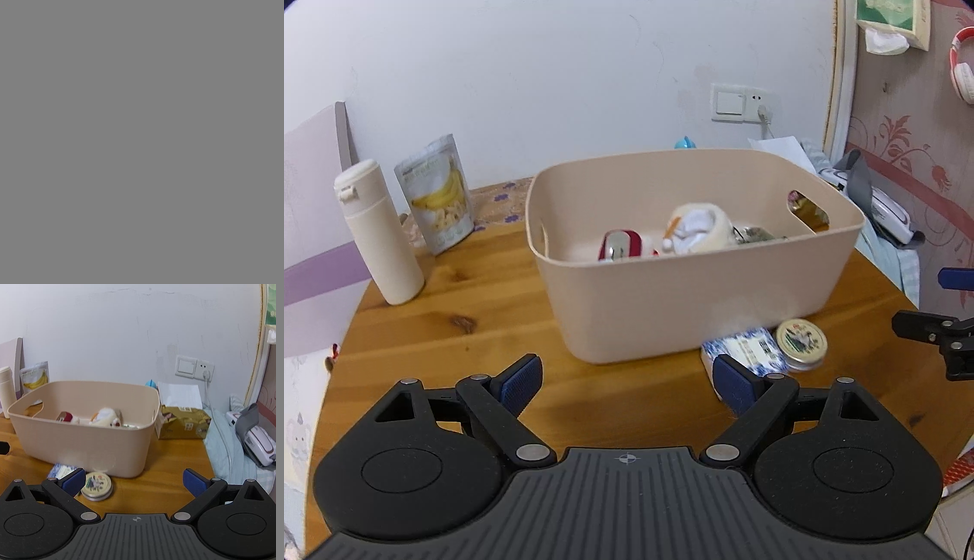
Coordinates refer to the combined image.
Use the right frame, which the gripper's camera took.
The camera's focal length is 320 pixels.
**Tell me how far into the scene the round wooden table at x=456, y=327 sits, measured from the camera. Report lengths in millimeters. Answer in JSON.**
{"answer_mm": 308}

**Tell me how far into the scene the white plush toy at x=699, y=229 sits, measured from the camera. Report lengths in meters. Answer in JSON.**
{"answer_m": 0.35}

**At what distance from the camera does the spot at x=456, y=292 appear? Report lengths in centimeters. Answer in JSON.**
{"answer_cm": 35}

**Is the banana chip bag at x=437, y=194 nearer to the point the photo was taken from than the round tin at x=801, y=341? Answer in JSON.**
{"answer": false}

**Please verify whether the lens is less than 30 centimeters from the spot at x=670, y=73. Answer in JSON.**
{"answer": false}

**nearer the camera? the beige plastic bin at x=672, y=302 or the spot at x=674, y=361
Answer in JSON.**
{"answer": "beige plastic bin at x=672, y=302"}

